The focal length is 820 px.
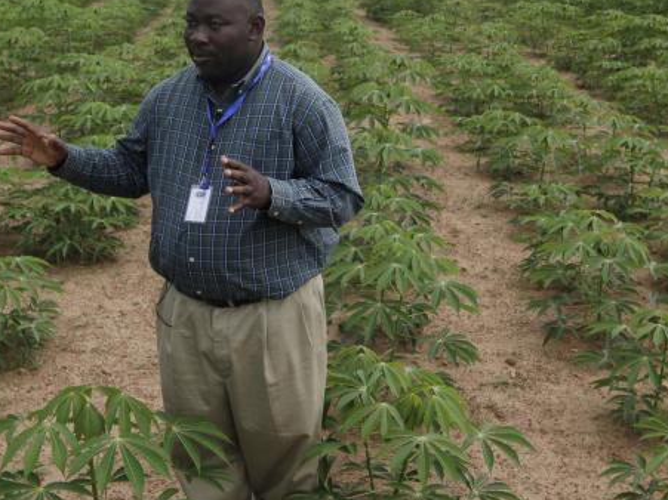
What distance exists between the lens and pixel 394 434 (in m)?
2.27

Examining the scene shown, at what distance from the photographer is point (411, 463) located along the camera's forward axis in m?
2.86

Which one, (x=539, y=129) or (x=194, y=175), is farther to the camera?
(x=539, y=129)

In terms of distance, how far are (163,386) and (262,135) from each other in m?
0.73

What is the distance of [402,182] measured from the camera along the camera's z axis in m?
5.16

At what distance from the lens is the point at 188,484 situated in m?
2.29

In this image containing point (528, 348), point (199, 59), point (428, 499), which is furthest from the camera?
point (528, 348)

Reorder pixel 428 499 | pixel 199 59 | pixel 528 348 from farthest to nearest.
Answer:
pixel 528 348 > pixel 428 499 > pixel 199 59

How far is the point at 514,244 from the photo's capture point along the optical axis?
5.16m

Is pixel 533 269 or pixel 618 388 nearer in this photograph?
pixel 618 388

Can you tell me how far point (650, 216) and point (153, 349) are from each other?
3124 millimetres

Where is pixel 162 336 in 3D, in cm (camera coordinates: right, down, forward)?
(-46, 23, 217)

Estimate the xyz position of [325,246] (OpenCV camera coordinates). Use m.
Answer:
(-0.02, -0.01, 2.12)

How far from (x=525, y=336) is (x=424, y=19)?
6.80 metres

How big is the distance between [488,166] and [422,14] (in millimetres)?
7117

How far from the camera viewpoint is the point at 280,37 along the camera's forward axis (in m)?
10.6

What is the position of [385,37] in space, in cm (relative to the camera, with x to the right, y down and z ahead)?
(77, -320, 1222)

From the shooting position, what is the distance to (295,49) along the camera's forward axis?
8.06m

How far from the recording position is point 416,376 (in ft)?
7.73

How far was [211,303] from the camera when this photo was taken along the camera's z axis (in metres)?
2.07

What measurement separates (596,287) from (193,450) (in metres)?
2.71

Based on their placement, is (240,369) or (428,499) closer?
(240,369)

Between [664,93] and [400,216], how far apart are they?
143 inches
